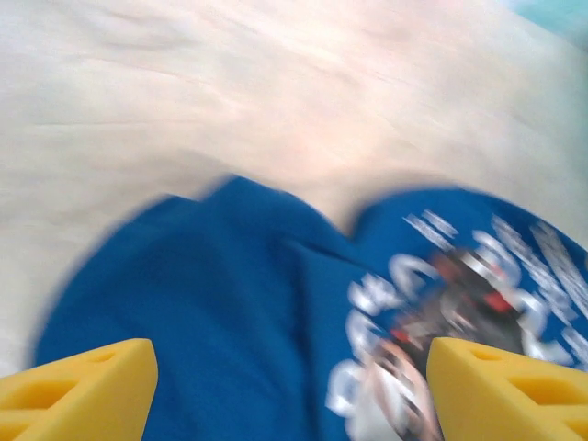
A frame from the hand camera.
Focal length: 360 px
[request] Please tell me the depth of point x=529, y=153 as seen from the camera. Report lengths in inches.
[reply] Depth: 15.4 inches.
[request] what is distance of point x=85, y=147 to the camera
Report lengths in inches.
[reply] 8.5 inches or so.
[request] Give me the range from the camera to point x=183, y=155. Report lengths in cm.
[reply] The depth is 23.9 centimeters.
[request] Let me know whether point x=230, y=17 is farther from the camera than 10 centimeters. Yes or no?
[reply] yes
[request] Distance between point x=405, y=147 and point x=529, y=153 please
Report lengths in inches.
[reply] The distance is about 6.9 inches.
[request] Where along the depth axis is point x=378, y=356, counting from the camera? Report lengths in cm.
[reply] The camera is 24.0 centimeters from point x=378, y=356.
